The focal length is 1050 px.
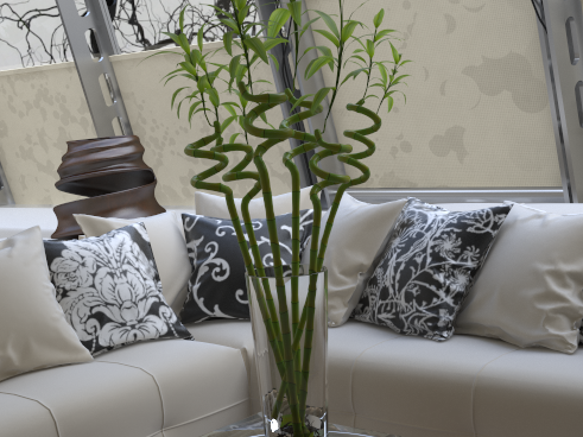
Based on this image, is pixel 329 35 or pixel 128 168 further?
pixel 128 168

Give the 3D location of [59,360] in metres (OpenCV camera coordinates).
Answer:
(-0.81, 0.50, 3.62)

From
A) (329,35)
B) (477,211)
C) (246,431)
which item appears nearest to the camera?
(329,35)

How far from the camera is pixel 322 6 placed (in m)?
5.65

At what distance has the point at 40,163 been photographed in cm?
762

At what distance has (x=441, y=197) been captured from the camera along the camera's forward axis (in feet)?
18.4

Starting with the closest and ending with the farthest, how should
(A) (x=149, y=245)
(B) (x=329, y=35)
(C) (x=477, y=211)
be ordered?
(B) (x=329, y=35), (C) (x=477, y=211), (A) (x=149, y=245)

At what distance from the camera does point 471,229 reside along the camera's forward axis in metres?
3.84

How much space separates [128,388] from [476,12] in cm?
270

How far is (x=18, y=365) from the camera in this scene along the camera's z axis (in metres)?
3.53

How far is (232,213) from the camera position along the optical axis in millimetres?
2553

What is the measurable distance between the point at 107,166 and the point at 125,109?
1267 millimetres

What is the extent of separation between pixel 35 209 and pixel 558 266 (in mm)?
4798

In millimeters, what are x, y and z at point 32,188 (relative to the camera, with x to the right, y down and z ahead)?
(-1948, -231, 7804)

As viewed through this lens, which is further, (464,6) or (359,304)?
(464,6)

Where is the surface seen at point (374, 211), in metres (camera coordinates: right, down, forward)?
(0.32, -0.02, 4.12)

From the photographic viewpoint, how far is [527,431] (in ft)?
10.7

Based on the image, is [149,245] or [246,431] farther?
[149,245]

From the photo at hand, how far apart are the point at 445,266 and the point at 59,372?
1.41m

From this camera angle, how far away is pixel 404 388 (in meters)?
3.51

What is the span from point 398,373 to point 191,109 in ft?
4.31

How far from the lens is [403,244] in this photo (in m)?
3.98

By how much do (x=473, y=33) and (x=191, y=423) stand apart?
2545mm
